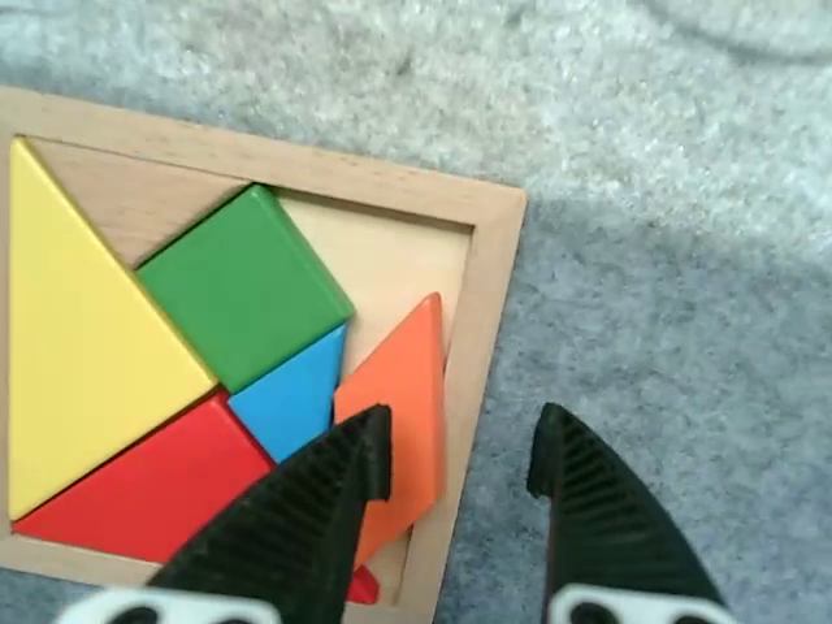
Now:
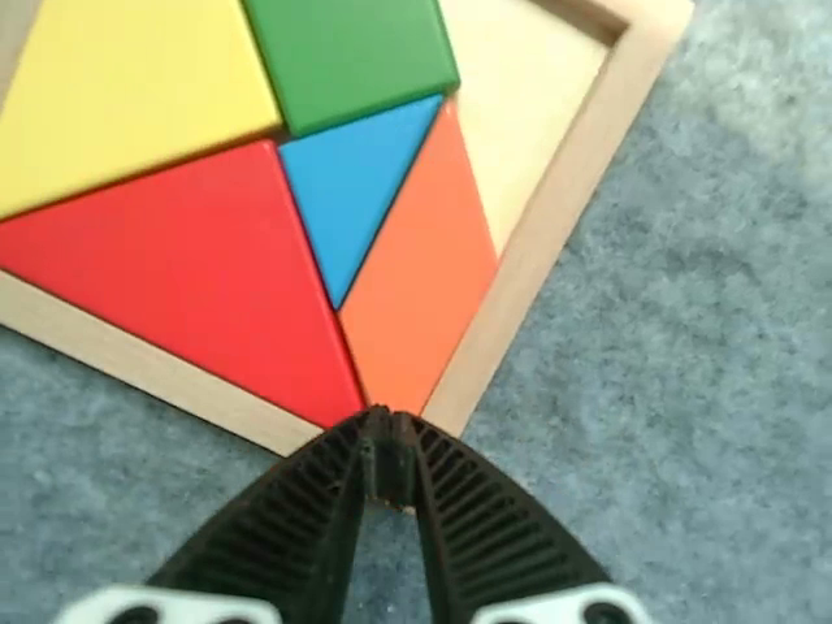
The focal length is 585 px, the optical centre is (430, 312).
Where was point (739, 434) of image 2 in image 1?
[693, 509]
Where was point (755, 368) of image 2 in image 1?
[693, 449]
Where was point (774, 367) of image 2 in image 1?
[709, 445]
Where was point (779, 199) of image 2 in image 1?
[667, 310]
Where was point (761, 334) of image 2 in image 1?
[688, 422]
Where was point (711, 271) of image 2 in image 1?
[625, 383]
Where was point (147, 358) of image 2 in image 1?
hidden
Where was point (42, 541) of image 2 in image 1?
out of view
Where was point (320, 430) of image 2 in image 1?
hidden
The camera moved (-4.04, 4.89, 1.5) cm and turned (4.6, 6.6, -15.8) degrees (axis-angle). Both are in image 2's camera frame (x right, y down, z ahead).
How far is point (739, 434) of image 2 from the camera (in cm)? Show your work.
In image 1: (693, 509)
Lens distortion: small
Without the rotation = (693, 509) rotated by (-4.6, -6.6, 15.8) degrees = (556, 609)
Disparity in x = 556 − 739 = -183 px
Pixels from centre = 556 − 430 = 126 px
Depth = (focal length × move right − pixels from centre × move ahead) ÷ disparity = (585 × (-4.04) − 126 × 1.5) ÷ (-183) = (-2363.4 − 189) ÷ (-183) = -2552.4 ÷ (-183) = 13.9 cm
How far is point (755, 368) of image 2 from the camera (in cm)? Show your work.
In image 1: (693, 449)
Lens distortion: small
Without the rotation = (693, 449) rotated by (-4.6, -6.6, 15.8) degrees = (570, 550)
Disparity in x = 570 − 755 = -185 px
Pixels from centre = 570 − 430 = 140 px
Depth = (focal length × move right − pixels from centre × move ahead) ÷ disparity = (585 × (-4.04) − 140 × 1.5) ÷ (-185) = (-2363.4 − 210) ÷ (-185) = -2573.4 ÷ (-185) = 13.9 cm
